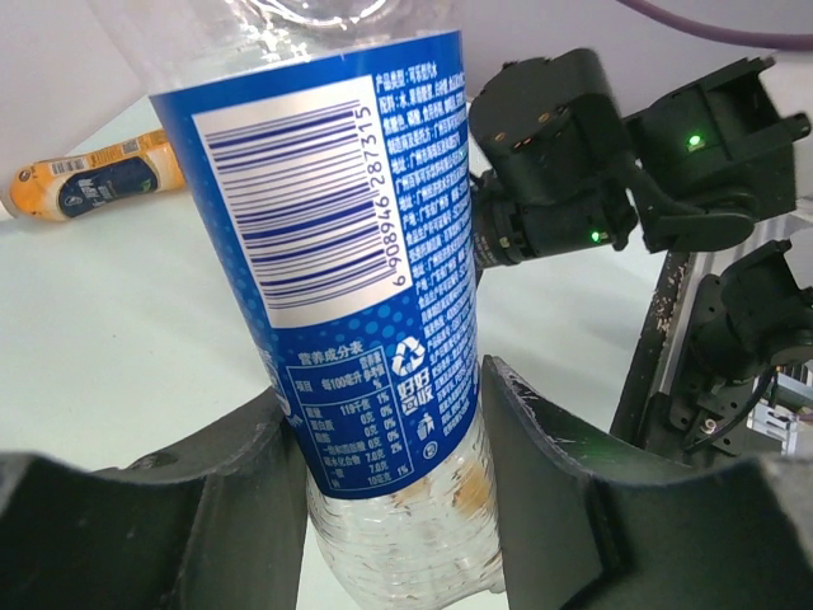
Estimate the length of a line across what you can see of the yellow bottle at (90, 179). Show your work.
Physical size ≈ 5.4 cm
Edge pixels: (84, 155), (98, 206)
Size in the image = √((98 - 84)² + (206 - 155)²) = 53 px
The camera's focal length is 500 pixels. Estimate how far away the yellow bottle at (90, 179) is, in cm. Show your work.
Depth = focal length · physical size / size in the image = 500 · 5.4 / 53 = 50.9 cm
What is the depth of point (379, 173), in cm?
7.6
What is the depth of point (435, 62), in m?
0.077
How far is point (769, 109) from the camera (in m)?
0.240
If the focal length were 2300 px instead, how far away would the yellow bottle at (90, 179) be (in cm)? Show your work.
Depth = focal length · physical size / size in the image = 2300 · 5.4 / 53 = 234.3 cm
